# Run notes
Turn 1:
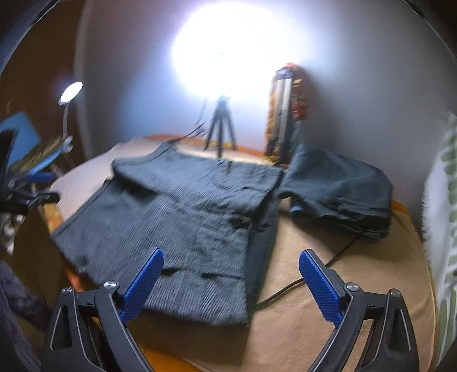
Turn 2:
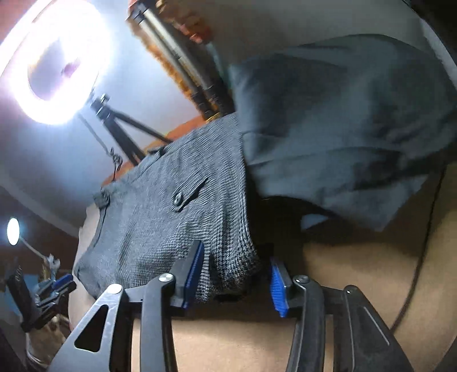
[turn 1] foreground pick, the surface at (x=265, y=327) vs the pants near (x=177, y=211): The surface at (x=265, y=327).
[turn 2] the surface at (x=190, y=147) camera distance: 22.0 centimeters.
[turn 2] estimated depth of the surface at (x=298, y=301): 6.0 centimeters.
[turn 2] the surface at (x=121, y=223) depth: 27.2 centimeters.
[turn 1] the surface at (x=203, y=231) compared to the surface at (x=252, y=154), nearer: The surface at (x=203, y=231).
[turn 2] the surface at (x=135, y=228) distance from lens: 23.0 centimeters.
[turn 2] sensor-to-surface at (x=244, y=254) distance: 9.2 centimeters.
